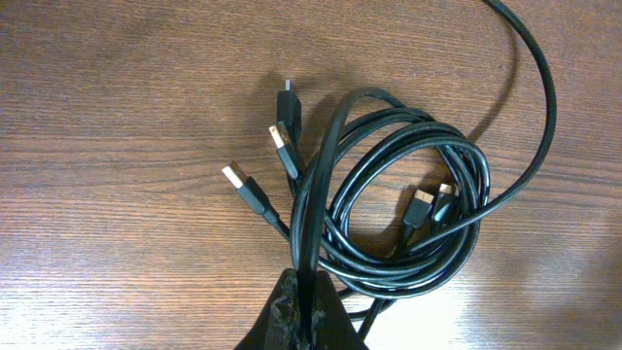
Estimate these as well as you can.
[request] Does the spot at (x=282, y=172) fall at a range of less than 0.1 metres from the camera?
[reply] No.
[request] What is the depth value of the coil at (x=408, y=214) in m? Number only.
[reply] 0.219
[request] I want to know how far the spot at (x=83, y=73) is from the camera. (in m) Number only.
[reply] 0.192
[request] How far into the scene is the spot at (x=211, y=298), counting from the camera in m? Number only.
[reply] 0.209
[request] Depth estimate for the spot at (x=156, y=66), please. (in m) Number only.
[reply] 0.198
[request] I want to know how far the spot at (x=380, y=231) is from the camera. (in m) Number only.
[reply] 0.224
